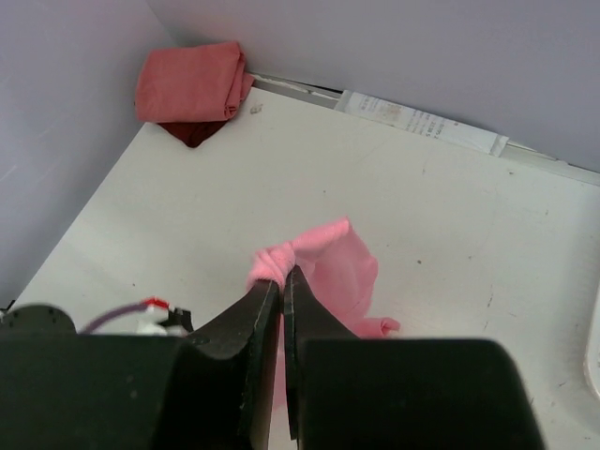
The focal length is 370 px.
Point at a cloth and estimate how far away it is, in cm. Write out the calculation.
Position in the image: (201, 83)
Edges: (135, 90), (252, 78)
Apparent size = √((252 - 135)² + (90 - 78)²) = 118 px
Real size ≈ 25.3 cm
Distance = focal length · real size / apparent size = 370 · 25.3 / 118 = 79.3 cm
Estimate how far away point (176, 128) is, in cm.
80.9
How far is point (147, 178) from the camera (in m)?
0.807
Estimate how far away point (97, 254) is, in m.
0.768
